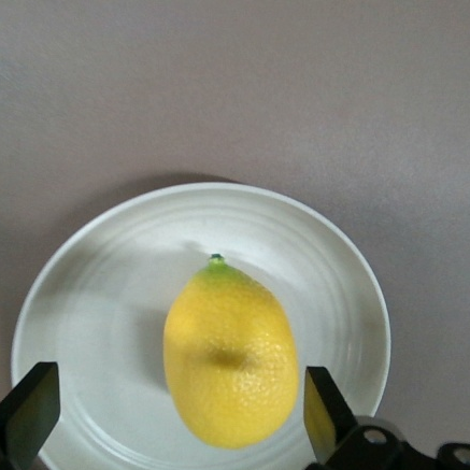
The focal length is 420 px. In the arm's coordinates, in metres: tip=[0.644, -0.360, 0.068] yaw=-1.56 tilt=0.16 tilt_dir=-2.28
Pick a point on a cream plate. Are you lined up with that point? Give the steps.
Cream plate: pixel (96, 304)
Spot straight below the gripper: (179, 361)
Offset right in the image ≈ -0.041 m
Offset up in the image ≈ 0.011 m
Image right, in the arm's axes = (cos(yaw), sin(yaw)) = (cos(-1.56), sin(-1.56)) = (0.011, -1.000)
Image up, in the arm's axes = (-sin(yaw), cos(yaw)) = (1.000, 0.011)
Move = offset right × image right + offset up × image up = -0.041 × (0.011, -1.000) + 0.011 × (1.000, 0.011) = (0.011, 0.041) m
Goal = tip + move = (0.644, -0.360) + (0.011, 0.041) = (0.655, -0.319) m
Distance to move = √(0.011² + 0.041²) = 0.042 m
Lined up (within 0.02 m)? 0.042 ≥ 0.02, so no
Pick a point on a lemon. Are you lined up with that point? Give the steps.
Lemon: pixel (228, 346)
Spot straight below the gripper: (179, 361)
Offset right in the image ≈ 0.021 m
Offset up in the image ≈ 0.009 m
Image right, in the arm's axes = (cos(yaw), sin(yaw)) = (cos(-1.56), sin(-1.56)) = (0.011, -1.000)
Image up, in the arm's axes = (-sin(yaw), cos(yaw)) = (1.000, 0.011)
Move = offset right × image right + offset up × image up = 0.021 × (0.011, -1.000) + 0.009 × (1.000, 0.011) = (0.009, -0.021) m
Goal = tip + move = (0.644, -0.360) + (0.009, -0.021) = (0.653, -0.381) m
Distance to move = √(0.009² + (-0.021)²) = 0.023 m
Lined up (within 0.02 m)? 0.023 ≥ 0.02, so no
